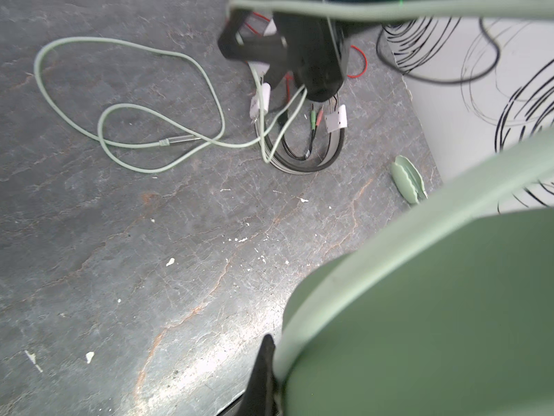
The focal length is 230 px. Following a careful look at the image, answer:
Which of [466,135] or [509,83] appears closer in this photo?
[509,83]

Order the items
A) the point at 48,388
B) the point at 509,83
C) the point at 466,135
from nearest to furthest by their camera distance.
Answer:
the point at 48,388
the point at 509,83
the point at 466,135

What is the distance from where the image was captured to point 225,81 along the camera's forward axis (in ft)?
1.241

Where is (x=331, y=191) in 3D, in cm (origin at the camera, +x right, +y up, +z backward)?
(10.2, 2.9, -43.0)

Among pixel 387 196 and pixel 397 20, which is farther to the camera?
pixel 387 196

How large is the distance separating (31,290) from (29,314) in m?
0.022

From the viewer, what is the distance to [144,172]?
0.307 metres

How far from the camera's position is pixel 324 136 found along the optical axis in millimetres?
444

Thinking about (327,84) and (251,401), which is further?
(327,84)

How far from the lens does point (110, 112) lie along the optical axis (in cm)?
30.4

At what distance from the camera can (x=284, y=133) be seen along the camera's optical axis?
40.8 centimetres

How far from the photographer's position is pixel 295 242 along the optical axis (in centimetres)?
38.0

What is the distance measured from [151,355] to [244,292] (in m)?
0.127

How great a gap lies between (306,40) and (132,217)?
0.883ft

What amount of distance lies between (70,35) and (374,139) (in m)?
0.516

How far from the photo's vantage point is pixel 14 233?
0.248 meters

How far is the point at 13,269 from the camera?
0.243 m

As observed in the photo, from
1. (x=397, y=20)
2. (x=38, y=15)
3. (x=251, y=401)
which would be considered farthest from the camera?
(x=38, y=15)

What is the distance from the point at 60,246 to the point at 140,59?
0.810 ft

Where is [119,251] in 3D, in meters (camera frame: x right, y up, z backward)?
(-0.187, -0.049, -0.282)

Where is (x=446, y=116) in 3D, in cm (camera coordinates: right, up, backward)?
(43.3, 21.7, -58.2)

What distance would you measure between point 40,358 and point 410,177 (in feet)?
2.056

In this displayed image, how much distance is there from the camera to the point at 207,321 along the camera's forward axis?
1.007ft
